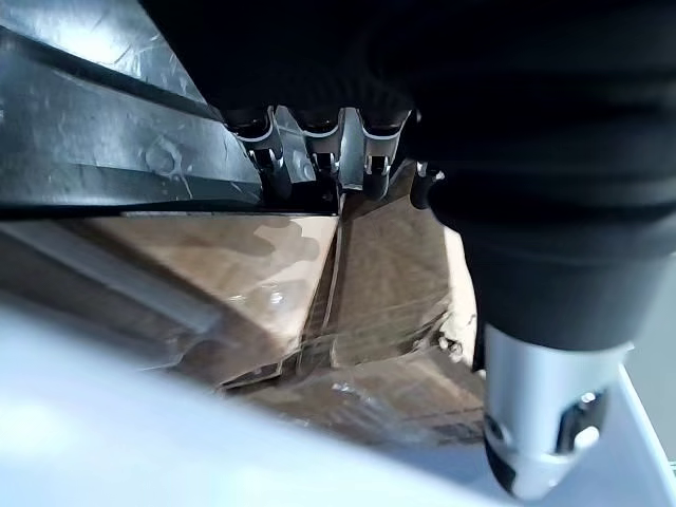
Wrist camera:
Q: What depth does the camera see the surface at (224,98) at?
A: 89 mm.
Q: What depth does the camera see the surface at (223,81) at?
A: 83 mm.
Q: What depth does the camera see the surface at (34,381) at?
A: 97 mm.
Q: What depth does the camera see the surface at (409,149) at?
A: 71 mm.
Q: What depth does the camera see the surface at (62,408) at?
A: 96 mm.
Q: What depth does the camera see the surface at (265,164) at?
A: 143 mm.
